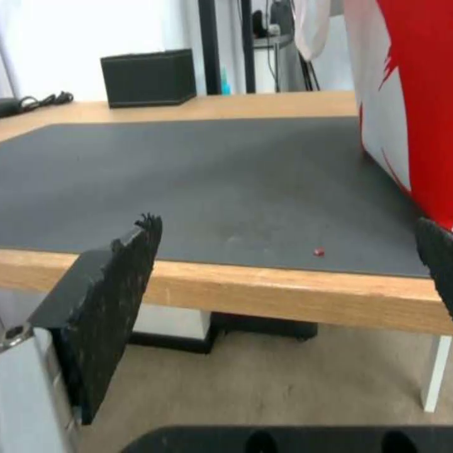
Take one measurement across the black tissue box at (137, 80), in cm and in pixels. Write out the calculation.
Actual size ~ 22.8 cm
Edges: (105, 83), (194, 75)
Size in the image = sqrt((194 - 105)**2 + (83 - 75)**2) = 89 px
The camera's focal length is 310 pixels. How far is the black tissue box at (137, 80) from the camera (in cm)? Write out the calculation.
Distance = focal length * actual size / size in the image = 310 * 22.8 / 89 = 79.4 cm
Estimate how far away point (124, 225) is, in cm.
31.9
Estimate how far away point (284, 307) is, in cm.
24.8
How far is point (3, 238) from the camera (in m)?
0.32
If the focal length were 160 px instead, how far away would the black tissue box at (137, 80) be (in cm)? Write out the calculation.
Distance = focal length * actual size / size in the image = 160 * 22.8 / 89 = 41.0 cm
